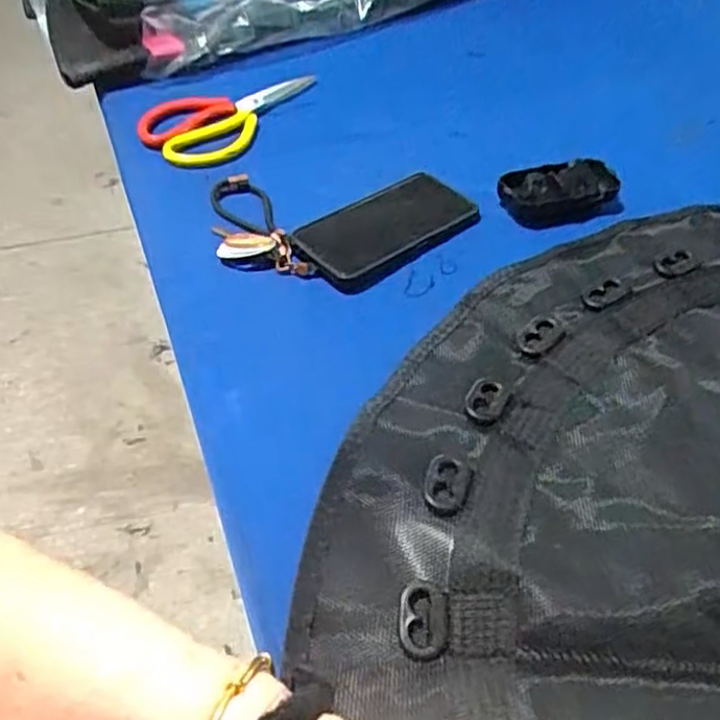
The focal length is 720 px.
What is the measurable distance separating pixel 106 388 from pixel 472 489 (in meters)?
1.206

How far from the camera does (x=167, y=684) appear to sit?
299mm

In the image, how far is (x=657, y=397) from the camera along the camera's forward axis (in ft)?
1.664

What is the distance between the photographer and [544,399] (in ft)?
1.669

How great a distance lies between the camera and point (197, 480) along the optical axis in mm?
1308

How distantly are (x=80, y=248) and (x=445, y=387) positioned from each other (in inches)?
58.23

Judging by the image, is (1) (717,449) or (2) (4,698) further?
(1) (717,449)

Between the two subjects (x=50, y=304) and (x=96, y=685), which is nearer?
(x=96, y=685)

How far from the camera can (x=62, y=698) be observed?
0.296m

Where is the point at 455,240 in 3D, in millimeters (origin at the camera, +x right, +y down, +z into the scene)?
(84, -105, 635)

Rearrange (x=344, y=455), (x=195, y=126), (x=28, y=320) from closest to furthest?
(x=344, y=455) → (x=195, y=126) → (x=28, y=320)

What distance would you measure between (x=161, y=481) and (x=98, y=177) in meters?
1.045

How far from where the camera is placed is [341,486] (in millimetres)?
434

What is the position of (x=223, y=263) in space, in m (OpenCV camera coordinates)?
(-0.112, -0.079, 0.592)

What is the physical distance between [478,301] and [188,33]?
18.62 inches

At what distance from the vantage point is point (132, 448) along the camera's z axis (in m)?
1.364

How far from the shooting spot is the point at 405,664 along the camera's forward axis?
15.20 inches

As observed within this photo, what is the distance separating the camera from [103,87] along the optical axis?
2.609 feet

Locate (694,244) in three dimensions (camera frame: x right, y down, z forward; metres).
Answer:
(0.298, -0.103, 0.644)

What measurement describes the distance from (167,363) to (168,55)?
2.674 feet

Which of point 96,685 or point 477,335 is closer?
point 96,685

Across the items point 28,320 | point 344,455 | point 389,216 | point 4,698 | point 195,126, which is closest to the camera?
point 4,698

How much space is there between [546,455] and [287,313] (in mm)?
234
